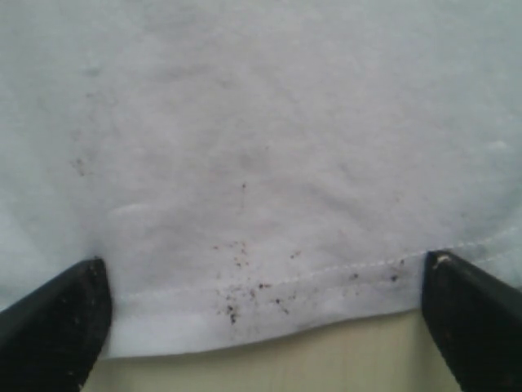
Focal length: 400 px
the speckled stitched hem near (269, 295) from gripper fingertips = 0.6 centimetres
